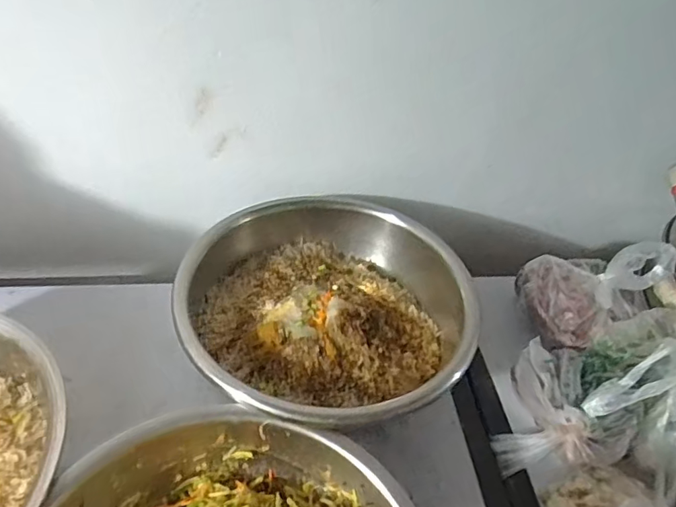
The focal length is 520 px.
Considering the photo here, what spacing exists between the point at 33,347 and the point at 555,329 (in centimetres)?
69.2

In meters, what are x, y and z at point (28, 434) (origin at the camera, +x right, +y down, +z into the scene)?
(-0.345, 0.201, 0.575)

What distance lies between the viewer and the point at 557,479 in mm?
634

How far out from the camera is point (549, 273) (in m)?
0.797

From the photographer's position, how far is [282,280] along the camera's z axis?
0.755 meters

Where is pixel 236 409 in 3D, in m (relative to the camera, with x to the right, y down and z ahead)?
(-0.108, 0.165, 0.548)

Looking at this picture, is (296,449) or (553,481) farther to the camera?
(553,481)

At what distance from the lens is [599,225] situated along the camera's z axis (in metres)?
1.268

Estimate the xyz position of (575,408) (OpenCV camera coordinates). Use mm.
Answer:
(292, 191, 635)

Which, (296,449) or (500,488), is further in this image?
(500,488)

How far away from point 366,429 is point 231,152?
449 millimetres

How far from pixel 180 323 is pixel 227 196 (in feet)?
0.907

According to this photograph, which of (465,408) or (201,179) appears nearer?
(465,408)

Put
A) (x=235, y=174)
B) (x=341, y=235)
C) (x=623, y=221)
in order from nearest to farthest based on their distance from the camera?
(x=235, y=174) < (x=341, y=235) < (x=623, y=221)

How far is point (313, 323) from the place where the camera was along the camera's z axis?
25.97 inches

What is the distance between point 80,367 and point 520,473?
0.603 metres

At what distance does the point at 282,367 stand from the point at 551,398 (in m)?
0.359

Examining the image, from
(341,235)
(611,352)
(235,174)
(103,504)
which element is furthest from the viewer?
(341,235)

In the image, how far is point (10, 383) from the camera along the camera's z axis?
0.617m

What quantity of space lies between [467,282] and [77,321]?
0.551 m

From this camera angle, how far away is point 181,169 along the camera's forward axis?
0.814 m

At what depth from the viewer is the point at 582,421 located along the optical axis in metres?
0.630

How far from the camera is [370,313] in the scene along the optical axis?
699 mm
